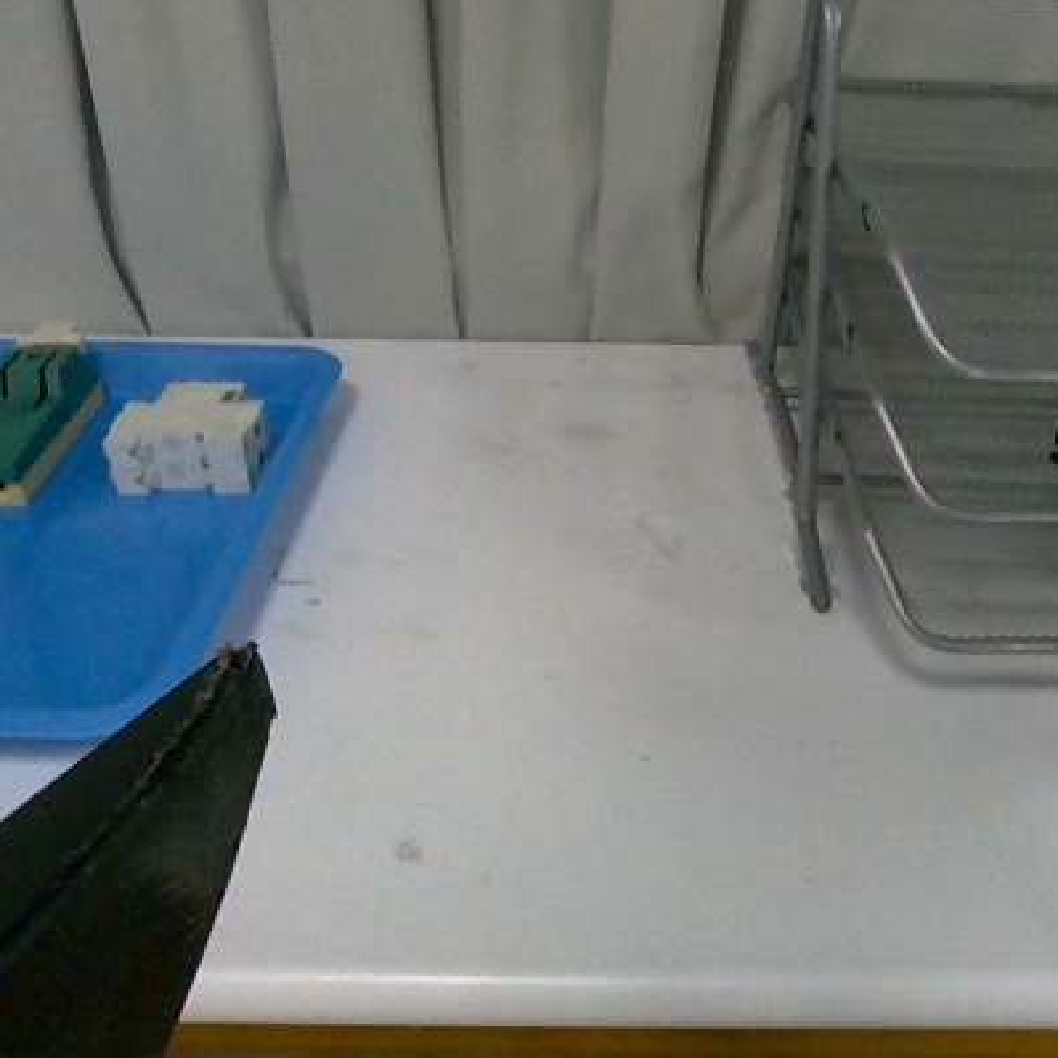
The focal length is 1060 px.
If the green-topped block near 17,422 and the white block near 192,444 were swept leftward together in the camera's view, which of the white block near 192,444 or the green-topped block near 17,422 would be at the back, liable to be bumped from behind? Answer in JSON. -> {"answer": "the white block"}
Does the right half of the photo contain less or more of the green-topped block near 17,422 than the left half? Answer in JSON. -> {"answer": "less"}
